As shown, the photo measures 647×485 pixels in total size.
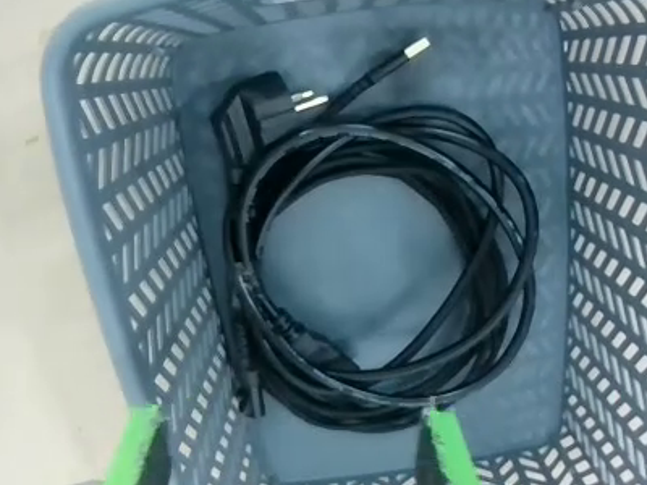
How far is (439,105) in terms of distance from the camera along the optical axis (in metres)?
0.280

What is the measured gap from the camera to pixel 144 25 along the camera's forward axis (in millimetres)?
198

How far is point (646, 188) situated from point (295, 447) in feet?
0.839

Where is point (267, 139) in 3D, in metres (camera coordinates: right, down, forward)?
(-0.026, -0.047, 0.265)

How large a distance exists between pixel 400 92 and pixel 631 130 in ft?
0.379

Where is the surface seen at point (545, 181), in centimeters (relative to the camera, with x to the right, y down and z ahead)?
(11.9, -3.4, 30.2)

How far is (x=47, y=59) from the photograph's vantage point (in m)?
0.165

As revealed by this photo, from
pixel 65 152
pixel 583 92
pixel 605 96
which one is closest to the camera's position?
pixel 65 152

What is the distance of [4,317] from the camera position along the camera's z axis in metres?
0.334

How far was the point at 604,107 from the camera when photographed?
0.246 m

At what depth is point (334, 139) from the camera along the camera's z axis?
0.275 meters

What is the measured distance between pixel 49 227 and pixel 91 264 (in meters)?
0.150

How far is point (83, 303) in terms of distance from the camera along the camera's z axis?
33.1 cm

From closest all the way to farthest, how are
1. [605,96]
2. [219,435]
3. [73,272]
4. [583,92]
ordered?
[605,96]
[583,92]
[219,435]
[73,272]

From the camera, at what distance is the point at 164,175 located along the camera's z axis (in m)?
0.264

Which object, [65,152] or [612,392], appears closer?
[65,152]

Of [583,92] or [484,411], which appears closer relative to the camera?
[583,92]

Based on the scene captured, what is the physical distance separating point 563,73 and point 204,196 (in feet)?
0.651

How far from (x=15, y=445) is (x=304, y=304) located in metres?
0.242

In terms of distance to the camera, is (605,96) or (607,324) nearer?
(605,96)

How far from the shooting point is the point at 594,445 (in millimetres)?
304

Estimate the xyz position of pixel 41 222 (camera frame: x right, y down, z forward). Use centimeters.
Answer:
(-16.3, -1.3, 31.5)

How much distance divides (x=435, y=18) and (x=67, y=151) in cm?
18.9
